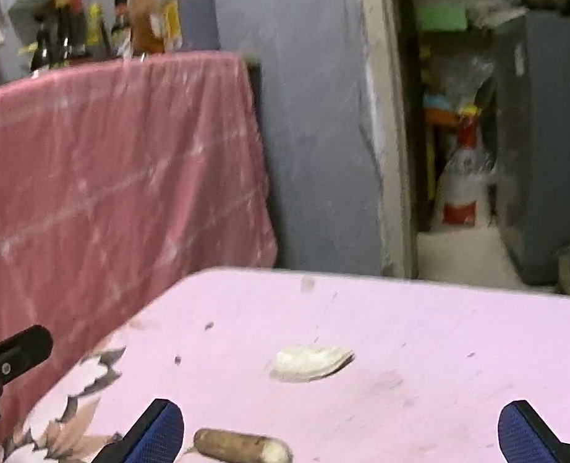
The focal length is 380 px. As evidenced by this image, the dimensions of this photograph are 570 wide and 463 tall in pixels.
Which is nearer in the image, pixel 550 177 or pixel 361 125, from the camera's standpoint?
pixel 361 125

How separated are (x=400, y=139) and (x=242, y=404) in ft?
2.013

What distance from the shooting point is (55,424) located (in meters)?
0.224

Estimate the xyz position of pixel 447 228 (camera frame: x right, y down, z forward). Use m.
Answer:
(0.699, -0.028, 1.541)

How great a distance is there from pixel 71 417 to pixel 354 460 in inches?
8.33

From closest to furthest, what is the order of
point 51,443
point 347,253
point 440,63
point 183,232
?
point 51,443 → point 183,232 → point 347,253 → point 440,63

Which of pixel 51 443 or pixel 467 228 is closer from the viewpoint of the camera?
pixel 51 443

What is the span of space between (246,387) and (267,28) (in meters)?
0.664

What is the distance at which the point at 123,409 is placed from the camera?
23.5cm

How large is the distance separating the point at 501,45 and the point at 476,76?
526 millimetres

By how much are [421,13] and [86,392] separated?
1831 millimetres

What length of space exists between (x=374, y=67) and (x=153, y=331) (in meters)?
0.574

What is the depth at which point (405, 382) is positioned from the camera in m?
0.215

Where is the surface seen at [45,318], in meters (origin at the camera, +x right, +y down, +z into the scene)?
(-0.230, 0.071, 0.302)

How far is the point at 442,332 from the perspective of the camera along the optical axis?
0.252 m

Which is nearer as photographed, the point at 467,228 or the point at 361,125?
the point at 361,125

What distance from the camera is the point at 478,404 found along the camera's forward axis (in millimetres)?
182

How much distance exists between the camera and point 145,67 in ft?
1.405

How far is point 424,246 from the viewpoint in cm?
142.3

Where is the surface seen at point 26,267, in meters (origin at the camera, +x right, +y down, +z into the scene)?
(-0.239, 0.022, 0.289)

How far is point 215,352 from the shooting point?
28.4 centimetres

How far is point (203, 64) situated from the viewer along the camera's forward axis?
0.534 metres

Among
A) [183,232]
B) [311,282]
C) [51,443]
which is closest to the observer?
[51,443]
